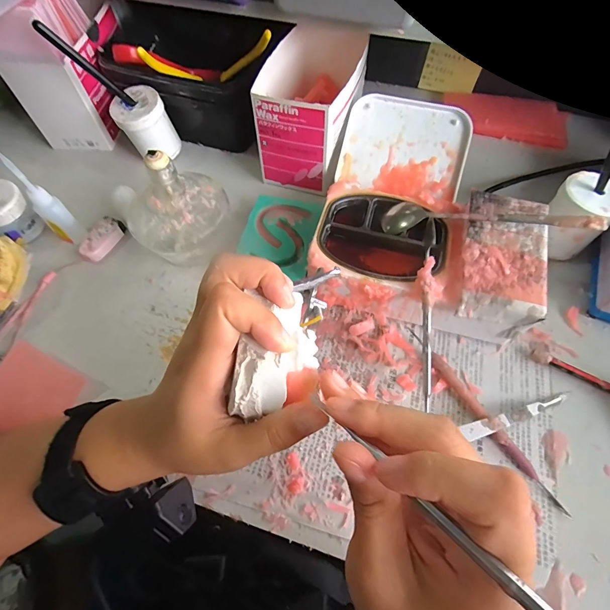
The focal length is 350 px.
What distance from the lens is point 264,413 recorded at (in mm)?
169

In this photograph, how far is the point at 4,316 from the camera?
0.319m

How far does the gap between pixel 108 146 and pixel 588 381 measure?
59.0 cm

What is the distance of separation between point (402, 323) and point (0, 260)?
0.360m

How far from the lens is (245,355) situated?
16.4cm

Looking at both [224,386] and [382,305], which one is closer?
[224,386]

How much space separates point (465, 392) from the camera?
0.934ft

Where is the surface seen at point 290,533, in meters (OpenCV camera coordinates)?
(-0.010, 0.162, 0.246)

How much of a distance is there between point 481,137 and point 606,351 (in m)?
0.312

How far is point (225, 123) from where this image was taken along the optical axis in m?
0.415

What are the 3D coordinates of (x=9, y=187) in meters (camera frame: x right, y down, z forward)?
(-0.289, -0.115, 0.341)

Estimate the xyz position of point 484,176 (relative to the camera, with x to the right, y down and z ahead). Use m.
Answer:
(0.223, -0.160, 0.433)

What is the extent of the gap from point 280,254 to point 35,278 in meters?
0.244

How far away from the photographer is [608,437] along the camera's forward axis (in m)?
0.278

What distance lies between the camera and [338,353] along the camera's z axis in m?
0.311

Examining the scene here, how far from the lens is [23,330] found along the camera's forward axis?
314 mm

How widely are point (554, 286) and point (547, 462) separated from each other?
0.581 ft

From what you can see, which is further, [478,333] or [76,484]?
[478,333]

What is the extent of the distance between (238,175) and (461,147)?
0.258 metres

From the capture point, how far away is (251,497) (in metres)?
0.256

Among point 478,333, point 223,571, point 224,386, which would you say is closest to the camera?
point 224,386

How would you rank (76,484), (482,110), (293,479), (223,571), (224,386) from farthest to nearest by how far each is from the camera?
(482,110), (223,571), (293,479), (76,484), (224,386)

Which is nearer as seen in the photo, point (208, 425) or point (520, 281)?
point (208, 425)
